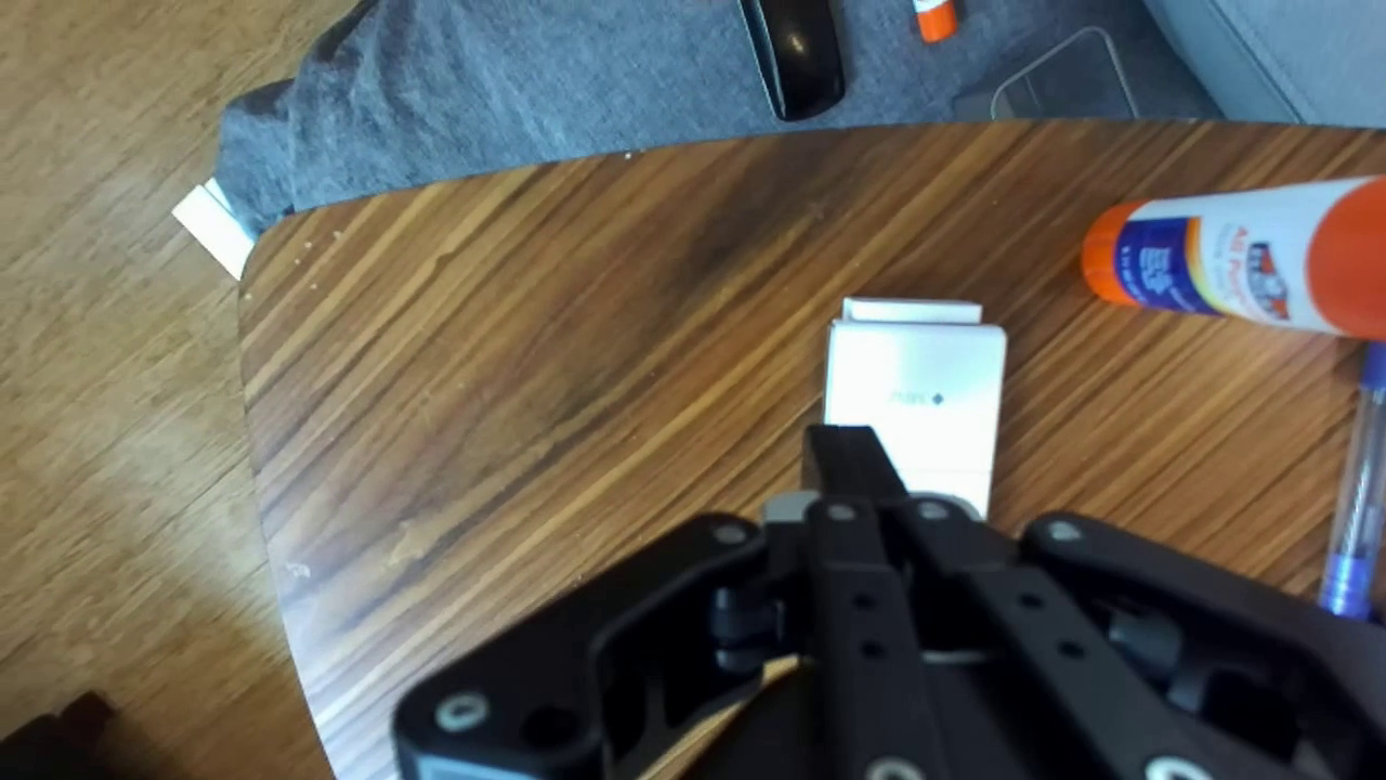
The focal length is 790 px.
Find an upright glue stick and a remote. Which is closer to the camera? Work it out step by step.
Upright glue stick: pixel (1224, 256), depth ~ 15.3 cm
Remote: pixel (920, 380), depth ~ 19.6 cm
Depths: 15.3 < 19.6
Answer: upright glue stick
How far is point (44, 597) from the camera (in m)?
1.241
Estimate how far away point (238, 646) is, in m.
1.252
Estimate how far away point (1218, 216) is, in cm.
15.8
